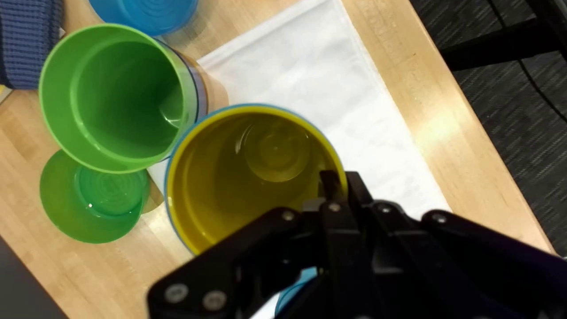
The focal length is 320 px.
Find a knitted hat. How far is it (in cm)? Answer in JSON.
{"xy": [30, 17], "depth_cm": 35.9}
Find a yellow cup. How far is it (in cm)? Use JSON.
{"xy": [253, 153], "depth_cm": 25.4}
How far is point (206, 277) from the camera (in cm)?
8.8
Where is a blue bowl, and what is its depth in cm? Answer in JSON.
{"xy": [158, 17], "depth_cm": 38.6}
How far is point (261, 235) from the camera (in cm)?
10.6
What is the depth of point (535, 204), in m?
1.391
